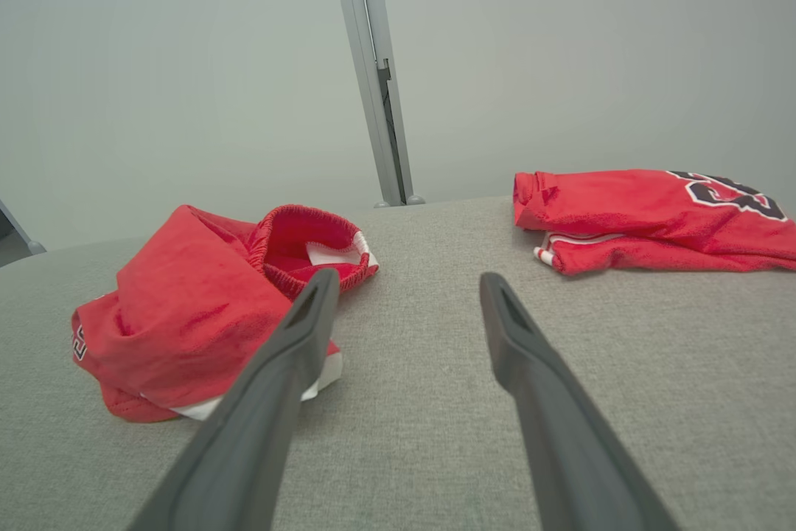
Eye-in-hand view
how long is the thing, the garment @ <626, 218>
(A) 213 mm (B) 333 mm (C) 87 mm (D) 136 mm
Answer: (A)
Find the distance between the garment @ <626, 218> and the camera.
(A) 739 mm (B) 275 mm (C) 451 mm (D) 1211 mm
Answer: (B)
